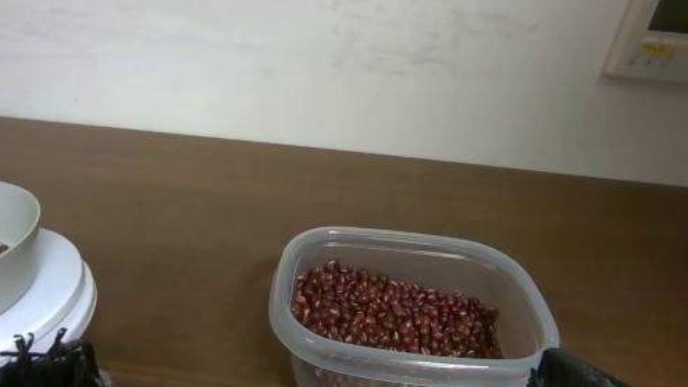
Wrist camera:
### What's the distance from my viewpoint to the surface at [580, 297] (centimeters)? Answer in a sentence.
Seen from the camera, the surface at [580, 297] lies at a depth of 40.6 cm.

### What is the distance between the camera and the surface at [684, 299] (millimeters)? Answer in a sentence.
Looking through the camera, the surface at [684, 299] is about 421 mm away.

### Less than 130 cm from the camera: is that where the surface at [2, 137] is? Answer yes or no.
Yes.

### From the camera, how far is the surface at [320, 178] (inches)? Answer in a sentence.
Relative to the camera, the surface at [320, 178] sits at a depth of 21.5 in.

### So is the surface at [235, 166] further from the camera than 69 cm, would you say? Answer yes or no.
No.

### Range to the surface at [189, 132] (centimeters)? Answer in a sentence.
From the viewpoint of this photo, the surface at [189, 132] is 61.7 cm away.

